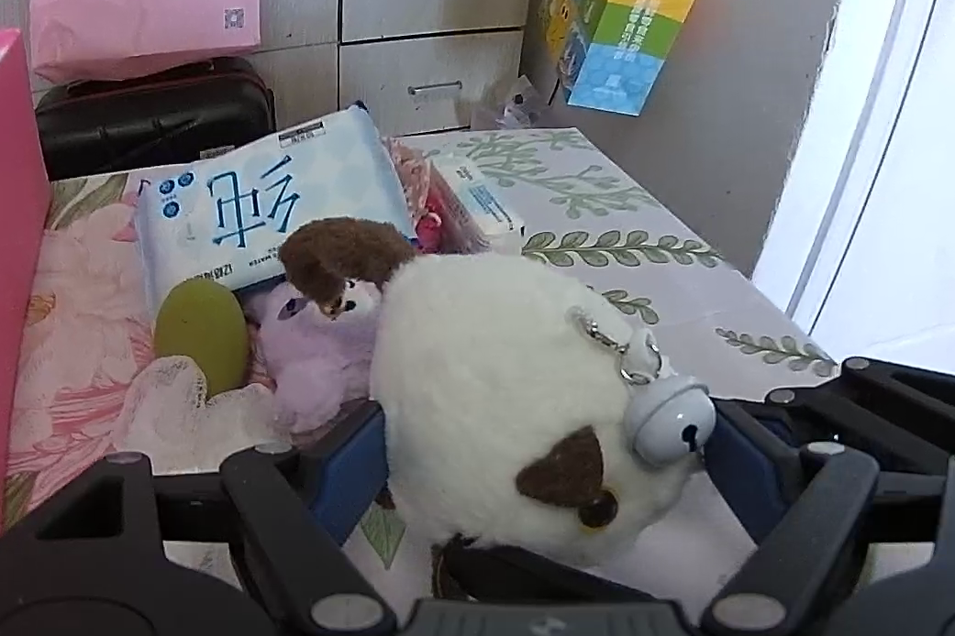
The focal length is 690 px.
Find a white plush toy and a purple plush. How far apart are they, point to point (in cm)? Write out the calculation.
White plush toy: at (543, 427), depth ≈ 13.6 cm
Purple plush: at (318, 356), depth ≈ 23.2 cm
Gap across the image ≈ 7.9 cm
Depth gap = 23.2 − 13.6 = 9.6 cm
Straight-line distance = √(gap across the image² + depth gap²) = √(7.9² + 9.6²) = 12.4 cm
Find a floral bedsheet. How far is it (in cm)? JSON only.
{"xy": [594, 224], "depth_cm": 40.3}
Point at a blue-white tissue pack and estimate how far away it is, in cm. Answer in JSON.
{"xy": [216, 216], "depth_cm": 27.3}
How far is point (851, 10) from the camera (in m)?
0.610
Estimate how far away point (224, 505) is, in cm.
8.6
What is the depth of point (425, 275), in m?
0.157
